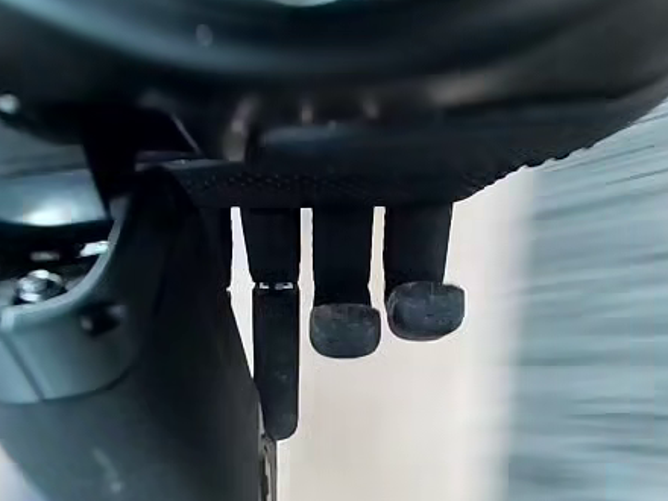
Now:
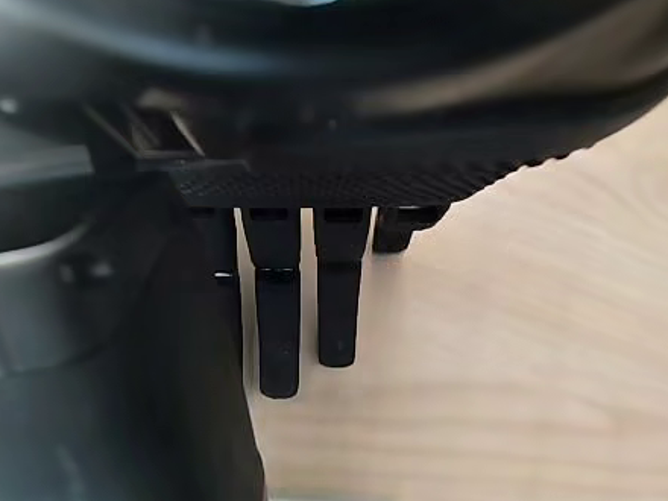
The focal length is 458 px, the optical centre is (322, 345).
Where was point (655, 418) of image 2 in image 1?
hidden
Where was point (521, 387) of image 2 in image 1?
hidden
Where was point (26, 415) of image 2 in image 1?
on the gripper
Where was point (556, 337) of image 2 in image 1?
hidden
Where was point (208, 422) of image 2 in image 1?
on the gripper
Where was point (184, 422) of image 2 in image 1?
on the gripper
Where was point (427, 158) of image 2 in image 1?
on the gripper
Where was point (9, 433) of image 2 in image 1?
on the gripper
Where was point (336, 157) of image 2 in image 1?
on the gripper
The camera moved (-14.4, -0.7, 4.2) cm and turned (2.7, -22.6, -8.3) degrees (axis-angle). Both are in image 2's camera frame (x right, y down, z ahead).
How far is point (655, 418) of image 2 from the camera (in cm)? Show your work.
In image 1: hidden, so can't triangulate
Estimated depth ≈ 26.9 cm
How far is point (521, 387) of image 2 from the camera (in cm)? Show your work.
In image 1: hidden, so can't triangulate
Estimated depth ≈ 22.8 cm
